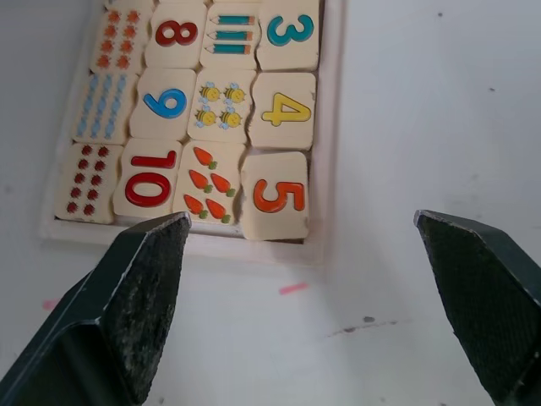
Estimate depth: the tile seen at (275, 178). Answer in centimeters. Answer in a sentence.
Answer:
The tile seen at (275, 178) sits 14.0 centimeters from the camera.
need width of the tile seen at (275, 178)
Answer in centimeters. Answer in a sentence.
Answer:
For the tile seen at (275, 178), the width is 2.6 centimeters.
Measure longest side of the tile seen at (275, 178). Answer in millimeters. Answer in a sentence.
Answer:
The actual length of the tile seen at (275, 178) is close to 36 millimeters.
